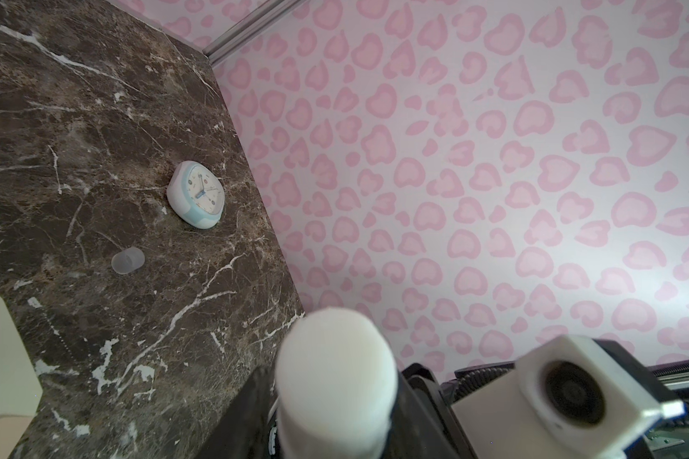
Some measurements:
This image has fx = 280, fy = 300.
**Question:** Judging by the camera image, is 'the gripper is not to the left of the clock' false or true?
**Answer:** True.

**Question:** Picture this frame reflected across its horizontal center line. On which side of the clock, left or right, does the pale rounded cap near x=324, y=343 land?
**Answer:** Right.

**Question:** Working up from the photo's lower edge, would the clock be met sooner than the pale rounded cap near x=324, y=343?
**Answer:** No.

